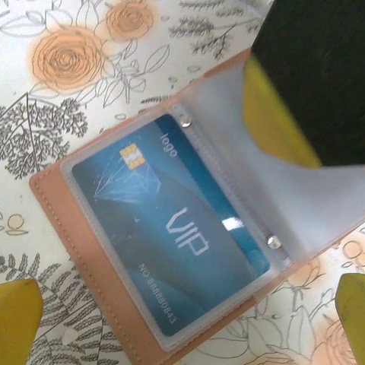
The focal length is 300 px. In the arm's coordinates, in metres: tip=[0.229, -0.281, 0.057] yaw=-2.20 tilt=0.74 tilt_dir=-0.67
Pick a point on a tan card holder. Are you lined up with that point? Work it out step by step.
Tan card holder: at (74, 229)
Going straight down, the gripper lands at: (185, 286)
Offset right in the image ~ -0.050 m
Offset up in the image ~ 0.024 m
Image right, in the arm's axes = (cos(yaw), sin(yaw)) = (cos(-2.20), sin(-2.20)) = (-0.589, -0.808)
Image up, in the arm's axes = (-sin(yaw), cos(yaw)) = (0.808, -0.589)
Move = offset right * image right + offset up * image up = -0.050 * (-0.589, -0.808) + 0.024 * (0.808, -0.589) = (0.049, 0.026) m
New position = tip + move = (0.229, -0.281) + (0.049, 0.026) = (0.278, -0.255) m
Distance to move = sqrt(0.049**2 + 0.026**2) = 0.055 m
Lined up (within 0.02 m)? 0.055 >= 0.02, so no
